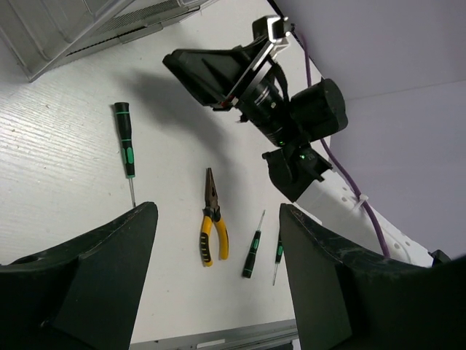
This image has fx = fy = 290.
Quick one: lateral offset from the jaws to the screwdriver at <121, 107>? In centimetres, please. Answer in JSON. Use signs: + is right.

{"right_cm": -13.1}

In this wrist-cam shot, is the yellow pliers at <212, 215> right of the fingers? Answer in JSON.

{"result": false}

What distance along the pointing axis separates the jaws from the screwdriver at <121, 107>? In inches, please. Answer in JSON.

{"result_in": 8.5}

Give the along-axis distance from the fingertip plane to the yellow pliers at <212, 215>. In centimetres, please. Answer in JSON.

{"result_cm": 17.9}

